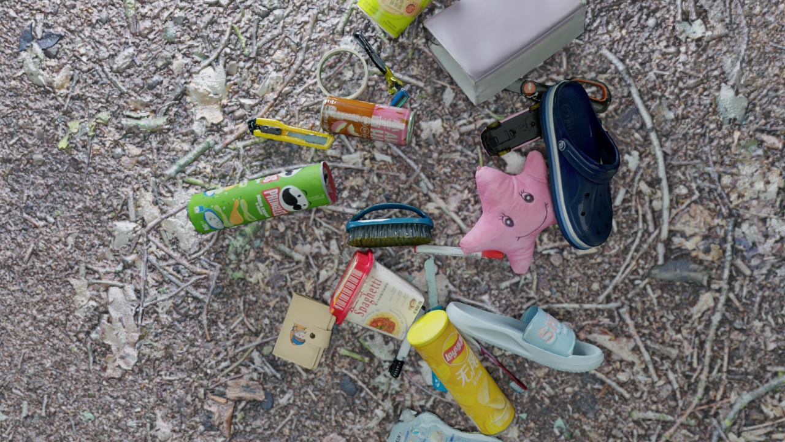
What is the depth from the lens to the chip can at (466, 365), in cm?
87.2
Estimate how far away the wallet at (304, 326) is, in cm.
95.6
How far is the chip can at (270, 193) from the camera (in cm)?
92.5
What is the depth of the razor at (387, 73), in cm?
91.5
